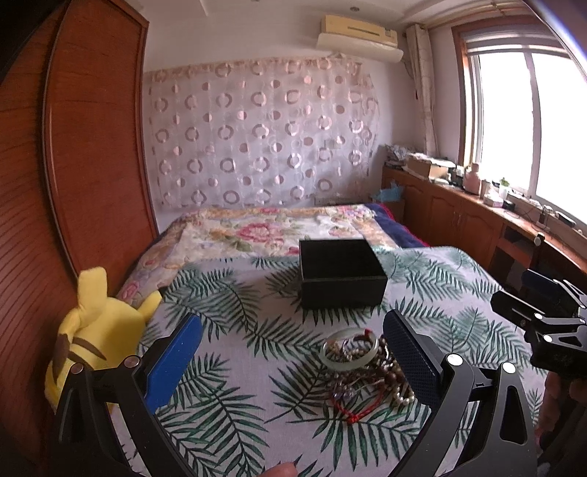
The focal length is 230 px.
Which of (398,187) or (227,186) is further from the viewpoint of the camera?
(227,186)

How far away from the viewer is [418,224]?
1.743 m

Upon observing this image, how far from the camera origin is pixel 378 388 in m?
0.211

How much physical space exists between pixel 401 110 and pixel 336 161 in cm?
99.8

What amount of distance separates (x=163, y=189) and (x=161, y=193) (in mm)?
46

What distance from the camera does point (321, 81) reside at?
1.698 m

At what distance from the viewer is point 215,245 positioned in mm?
1095

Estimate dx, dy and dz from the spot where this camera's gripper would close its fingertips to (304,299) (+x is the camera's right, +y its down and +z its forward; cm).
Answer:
(1.6, 3.8, 19.2)

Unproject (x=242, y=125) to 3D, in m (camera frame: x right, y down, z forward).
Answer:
(-0.467, -1.137, 1.818)

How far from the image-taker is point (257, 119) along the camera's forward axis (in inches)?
71.46

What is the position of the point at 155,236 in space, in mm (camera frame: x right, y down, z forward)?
(-869, -79, 1227)

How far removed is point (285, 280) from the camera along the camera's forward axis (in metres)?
0.401

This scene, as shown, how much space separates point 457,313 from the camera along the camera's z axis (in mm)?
297

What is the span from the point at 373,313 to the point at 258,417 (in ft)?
0.725

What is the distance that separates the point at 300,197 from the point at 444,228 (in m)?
1.389

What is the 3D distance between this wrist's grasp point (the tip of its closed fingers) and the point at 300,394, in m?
0.151

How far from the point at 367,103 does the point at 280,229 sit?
167.4cm

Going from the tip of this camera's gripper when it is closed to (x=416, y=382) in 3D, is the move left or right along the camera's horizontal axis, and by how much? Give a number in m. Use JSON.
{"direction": "right", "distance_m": 0.049}

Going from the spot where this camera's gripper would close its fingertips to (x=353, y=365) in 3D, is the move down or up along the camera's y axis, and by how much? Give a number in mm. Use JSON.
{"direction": "down", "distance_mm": 90}

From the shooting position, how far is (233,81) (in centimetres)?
159.5

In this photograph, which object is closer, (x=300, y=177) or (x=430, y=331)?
(x=430, y=331)

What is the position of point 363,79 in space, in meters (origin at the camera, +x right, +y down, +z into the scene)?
(0.697, -1.704, 1.712)

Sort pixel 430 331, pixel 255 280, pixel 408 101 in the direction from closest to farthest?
pixel 430 331, pixel 255 280, pixel 408 101

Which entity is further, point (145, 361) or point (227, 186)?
point (227, 186)

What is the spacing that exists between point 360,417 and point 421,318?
0.189 metres

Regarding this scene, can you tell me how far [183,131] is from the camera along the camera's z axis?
1.735 m

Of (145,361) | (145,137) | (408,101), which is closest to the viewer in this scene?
(145,361)
